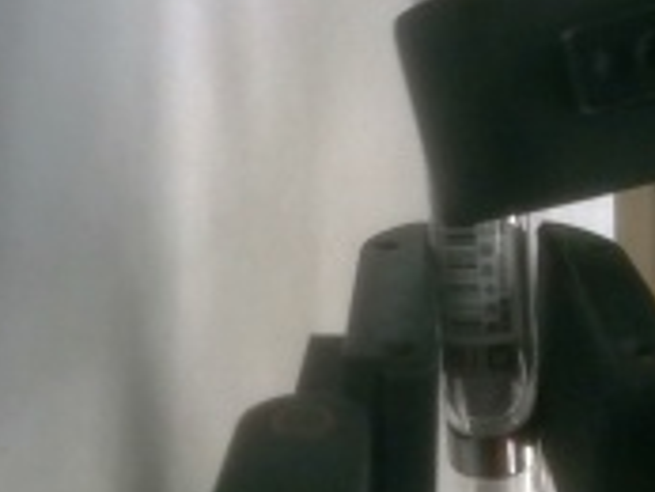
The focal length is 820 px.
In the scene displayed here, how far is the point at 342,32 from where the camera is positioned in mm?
167

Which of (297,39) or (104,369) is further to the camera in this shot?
(297,39)

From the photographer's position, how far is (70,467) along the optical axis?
102mm

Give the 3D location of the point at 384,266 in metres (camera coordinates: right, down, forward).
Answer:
(0.007, 0.002, 0.093)

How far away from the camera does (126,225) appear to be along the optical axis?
4.38 inches

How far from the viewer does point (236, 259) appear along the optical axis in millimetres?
133

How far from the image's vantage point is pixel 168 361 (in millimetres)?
118

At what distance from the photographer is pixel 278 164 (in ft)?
0.473

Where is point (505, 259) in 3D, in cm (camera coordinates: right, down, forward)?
(1.9, 0.1, 8.8)

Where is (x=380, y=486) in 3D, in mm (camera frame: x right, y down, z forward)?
(5, 23, 77)

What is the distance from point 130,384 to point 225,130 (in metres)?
0.042

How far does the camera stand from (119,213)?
11.0 cm

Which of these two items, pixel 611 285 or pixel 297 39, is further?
pixel 297 39

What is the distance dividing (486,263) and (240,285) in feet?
0.184

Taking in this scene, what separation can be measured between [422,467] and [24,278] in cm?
5.0

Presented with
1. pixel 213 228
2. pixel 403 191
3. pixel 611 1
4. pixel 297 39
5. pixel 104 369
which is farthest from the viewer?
pixel 403 191

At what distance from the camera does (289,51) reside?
148 millimetres

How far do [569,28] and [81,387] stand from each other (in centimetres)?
7.1

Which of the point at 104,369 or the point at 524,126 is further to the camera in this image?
the point at 104,369

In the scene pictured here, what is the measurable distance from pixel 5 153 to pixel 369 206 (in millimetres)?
94

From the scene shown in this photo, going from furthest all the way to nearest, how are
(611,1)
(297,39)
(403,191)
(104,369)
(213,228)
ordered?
(403,191), (297,39), (213,228), (104,369), (611,1)

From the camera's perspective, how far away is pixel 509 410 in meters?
0.091

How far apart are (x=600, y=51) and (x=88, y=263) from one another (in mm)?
66
